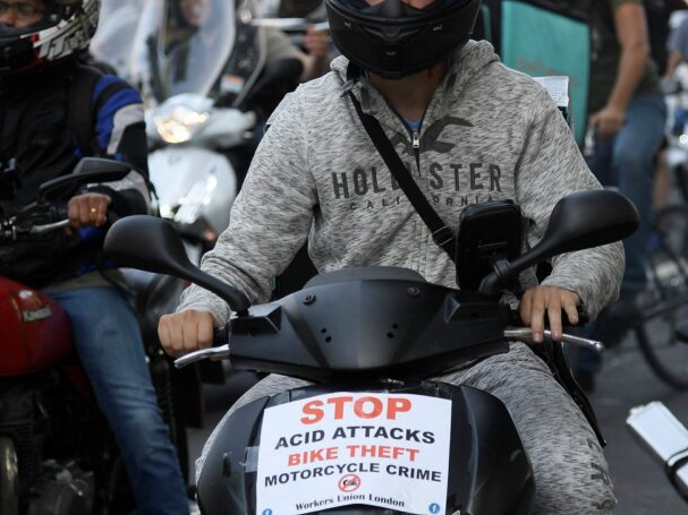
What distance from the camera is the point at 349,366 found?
3083mm

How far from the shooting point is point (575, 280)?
353 centimetres

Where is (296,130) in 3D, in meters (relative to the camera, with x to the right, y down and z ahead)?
(-0.10, -0.26, 3.94)

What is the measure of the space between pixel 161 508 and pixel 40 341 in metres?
0.58

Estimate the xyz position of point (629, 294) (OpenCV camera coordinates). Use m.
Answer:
(1.40, 0.18, 9.49)

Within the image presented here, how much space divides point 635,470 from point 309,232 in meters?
3.93

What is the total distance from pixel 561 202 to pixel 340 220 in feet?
2.48

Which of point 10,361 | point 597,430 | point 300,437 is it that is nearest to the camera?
point 300,437

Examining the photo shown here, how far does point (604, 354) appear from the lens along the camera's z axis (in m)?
9.83

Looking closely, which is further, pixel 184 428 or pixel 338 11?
pixel 184 428

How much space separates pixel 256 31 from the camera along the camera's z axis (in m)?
9.81

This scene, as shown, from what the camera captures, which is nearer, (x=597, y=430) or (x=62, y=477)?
(x=597, y=430)

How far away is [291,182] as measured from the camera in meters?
3.89

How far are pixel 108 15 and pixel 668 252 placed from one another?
10.3ft

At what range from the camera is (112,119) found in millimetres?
5533

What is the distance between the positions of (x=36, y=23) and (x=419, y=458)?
2873 millimetres

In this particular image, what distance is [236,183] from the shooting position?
30.2ft

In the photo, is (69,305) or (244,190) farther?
(69,305)

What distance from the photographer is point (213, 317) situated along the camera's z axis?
350cm

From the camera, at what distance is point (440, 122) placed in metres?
3.88

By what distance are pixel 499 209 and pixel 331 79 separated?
911 millimetres

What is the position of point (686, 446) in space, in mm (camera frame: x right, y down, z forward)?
(983, 544, 5566)

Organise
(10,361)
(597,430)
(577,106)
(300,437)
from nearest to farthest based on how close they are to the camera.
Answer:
(300,437), (597,430), (10,361), (577,106)
